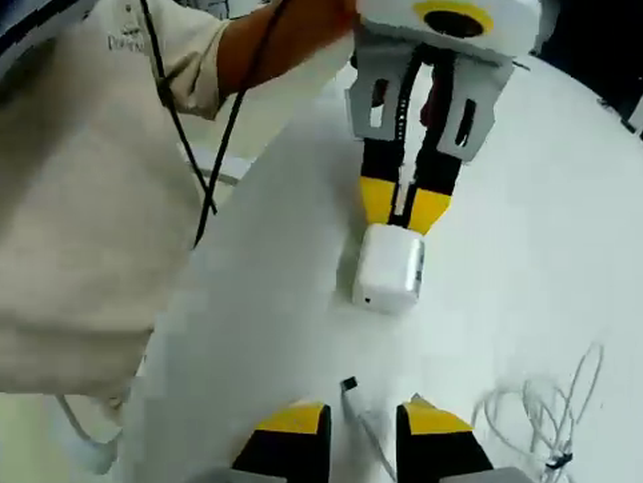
(1) Which one's nearer, the spot at pixel [487, 167] or the Type-C plug at [350, 388]? Answer in a sentence.
Solution: In the comparison between the spot at pixel [487, 167] and the Type-C plug at [350, 388], the closer to the camera is the Type-C plug at [350, 388].
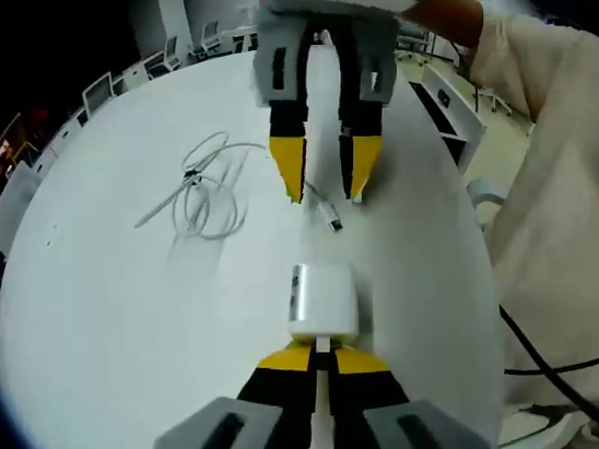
(2) Which one's nearer, the spot at pixel [203, 366] or the spot at pixel [412, 182]? Answer in a sentence.
Solution: In the comparison between the spot at pixel [203, 366] and the spot at pixel [412, 182], the closer to the camera is the spot at pixel [203, 366].
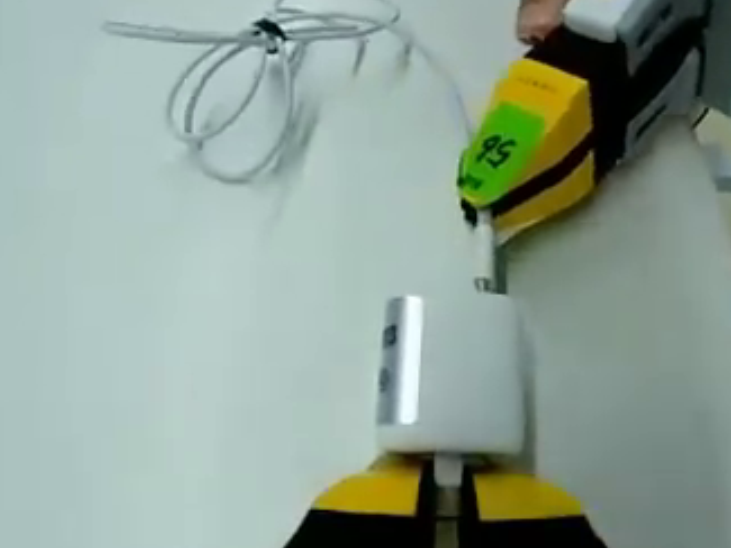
(3) Which one's nearer, the Type-C plug at [484, 275] or the white charger adapter at [450, 369]? Answer in a sentence.
Solution: In the comparison between the Type-C plug at [484, 275] and the white charger adapter at [450, 369], the closer to the camera is the white charger adapter.
